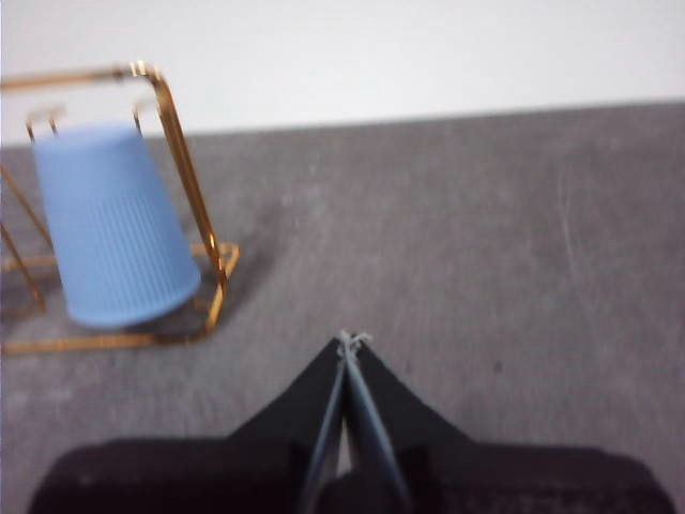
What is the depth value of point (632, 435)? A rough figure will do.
24 centimetres
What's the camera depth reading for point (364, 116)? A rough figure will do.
74 centimetres
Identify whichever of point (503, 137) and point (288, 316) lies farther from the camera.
Point (503, 137)
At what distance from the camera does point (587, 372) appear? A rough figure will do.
28 centimetres
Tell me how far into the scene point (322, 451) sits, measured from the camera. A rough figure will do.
9 centimetres
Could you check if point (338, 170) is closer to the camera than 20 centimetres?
No
